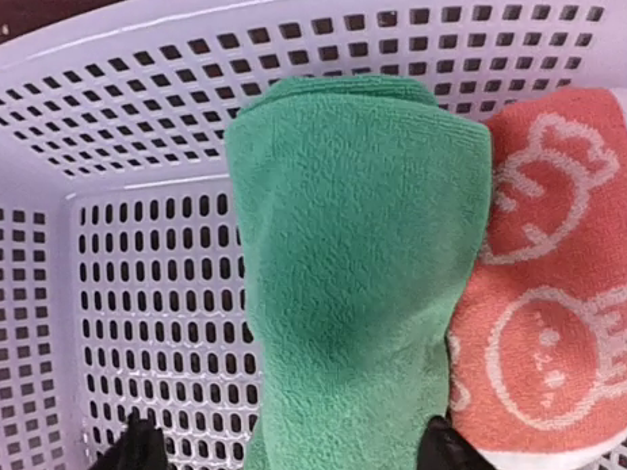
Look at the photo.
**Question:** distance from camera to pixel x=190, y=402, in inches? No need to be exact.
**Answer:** Roughly 9 in

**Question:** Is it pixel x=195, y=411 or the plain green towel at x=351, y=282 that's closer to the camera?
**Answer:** The plain green towel at x=351, y=282

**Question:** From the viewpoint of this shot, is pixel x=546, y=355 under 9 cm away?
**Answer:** No

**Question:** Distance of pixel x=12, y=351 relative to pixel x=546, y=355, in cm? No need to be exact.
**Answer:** Roughly 24 cm

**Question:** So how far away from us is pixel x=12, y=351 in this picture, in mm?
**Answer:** Roughly 198 mm

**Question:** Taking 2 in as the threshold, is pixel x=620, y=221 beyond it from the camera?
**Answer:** Yes

